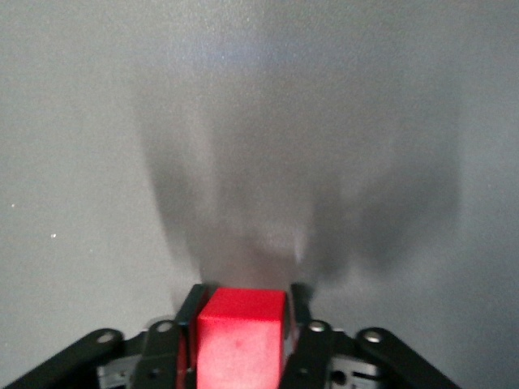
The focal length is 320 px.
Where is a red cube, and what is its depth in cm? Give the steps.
Position in the image: (240, 322)
Endpoints: (198, 338), (282, 338)
Size in pixels = 282 − 198 = 84 px
Physical size ≈ 3.5 cm
Depth = focal length × physical size / size in pixels = 320 × 3.5 / 84 = 13.3 cm
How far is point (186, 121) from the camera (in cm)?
13.9
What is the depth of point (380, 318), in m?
0.155
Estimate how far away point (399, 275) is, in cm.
14.9
